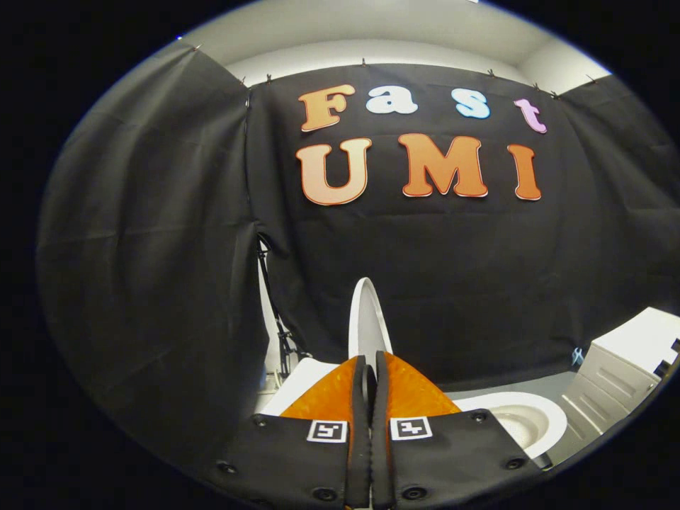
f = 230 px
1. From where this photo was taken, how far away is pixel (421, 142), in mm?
Approximately 842 millimetres.
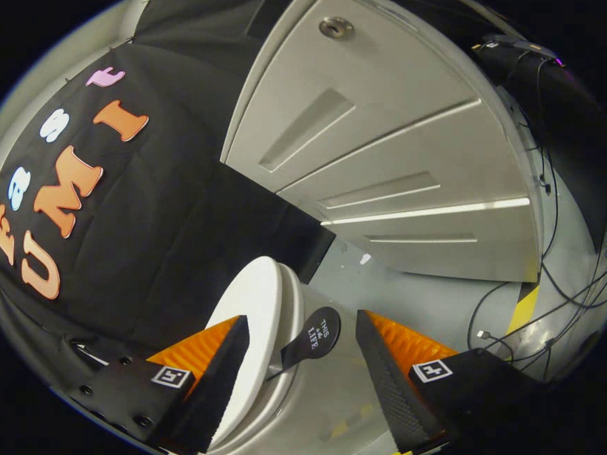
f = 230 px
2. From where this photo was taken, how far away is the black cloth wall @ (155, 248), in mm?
Approximately 822 millimetres.
